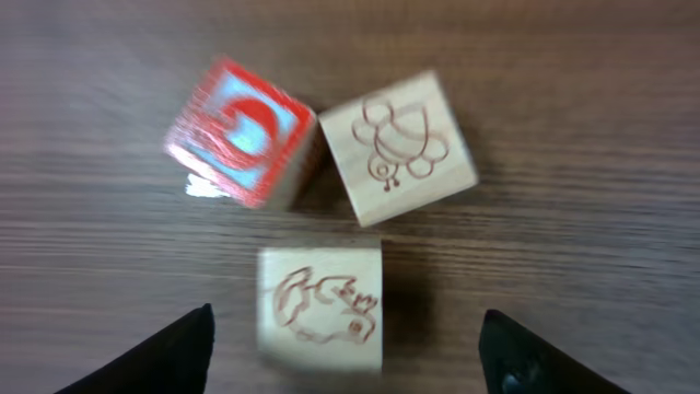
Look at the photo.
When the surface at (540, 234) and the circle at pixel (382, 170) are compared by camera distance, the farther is the surface at (540, 234).
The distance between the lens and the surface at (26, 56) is 5 in.
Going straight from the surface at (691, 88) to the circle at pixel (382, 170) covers 4 in.
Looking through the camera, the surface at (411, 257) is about 5 in away.
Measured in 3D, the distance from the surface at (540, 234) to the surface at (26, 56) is 7 in.
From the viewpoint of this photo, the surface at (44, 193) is 5 in away.
